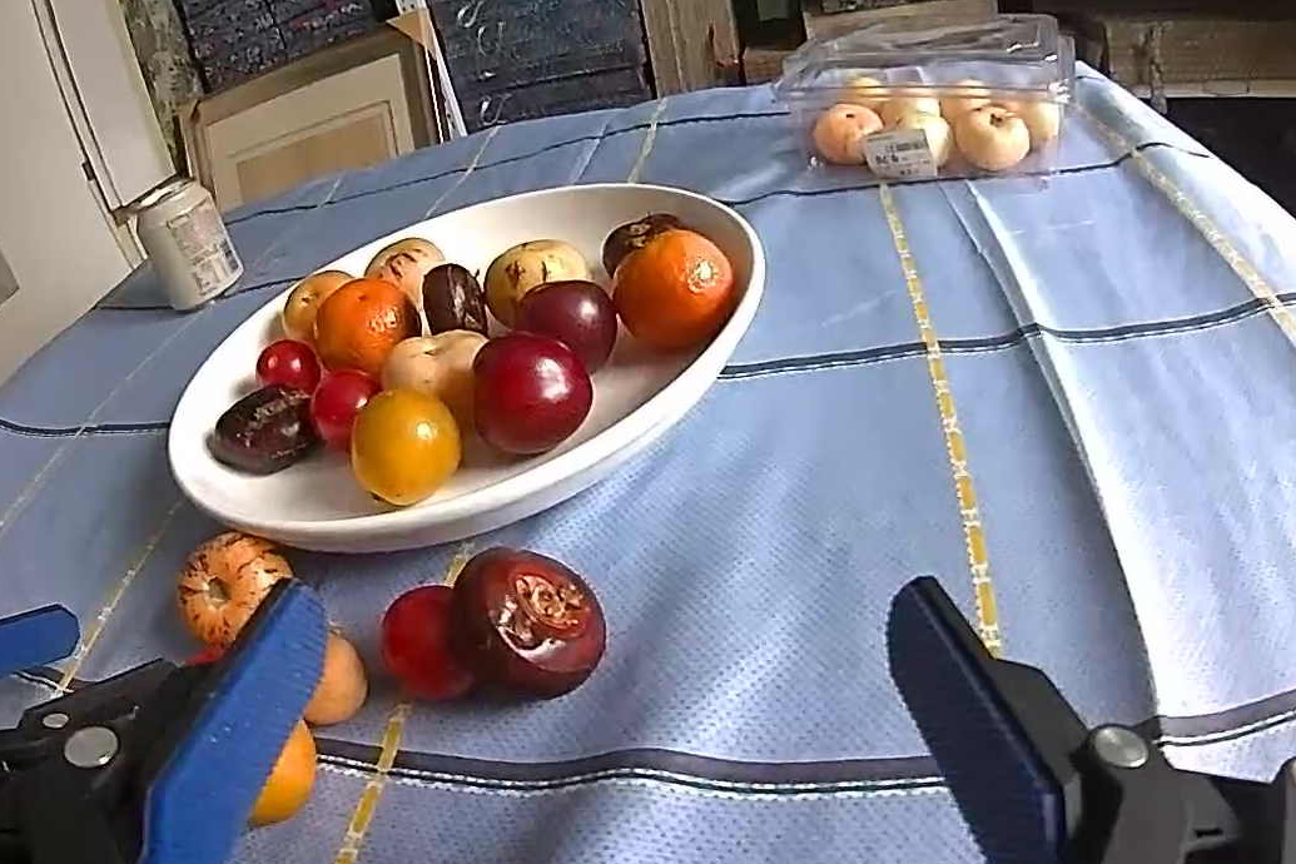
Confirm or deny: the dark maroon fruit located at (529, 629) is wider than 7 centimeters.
no

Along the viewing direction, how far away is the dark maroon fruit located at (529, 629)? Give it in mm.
178

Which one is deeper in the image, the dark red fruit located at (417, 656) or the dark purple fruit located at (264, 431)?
dark purple fruit

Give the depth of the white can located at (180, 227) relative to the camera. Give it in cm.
49.0

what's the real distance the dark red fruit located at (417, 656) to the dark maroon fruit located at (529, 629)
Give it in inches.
1.3

